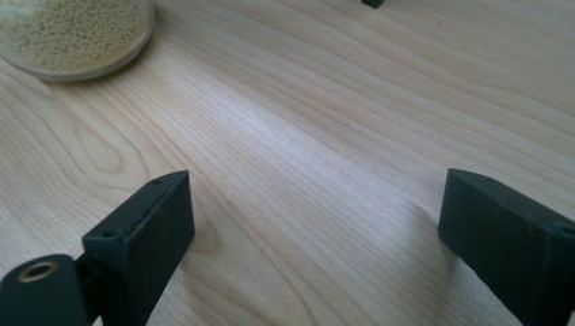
For the surface at x=510, y=38 and the surface at x=476, y=226, how much farther from the camera is the first?
Answer: 57 mm
Camera distance of the table @ x=305, y=122?
Answer: 100 mm
closer to camera: the surface at x=362, y=57 or the surface at x=360, y=190?
Answer: The surface at x=360, y=190
What's the z-distance of the surface at x=187, y=219 from the camera?
Answer: 69 mm
Tell me how far into the scene the surface at x=82, y=227 sits, measured from the camera.
Answer: 84 mm
the depth at the surface at x=98, y=215?
Answer: 85 mm
Estimate, in the real 3D scene, the distance from the table @ x=305, y=122 to the surface at x=98, y=215.
Answer: 69 mm
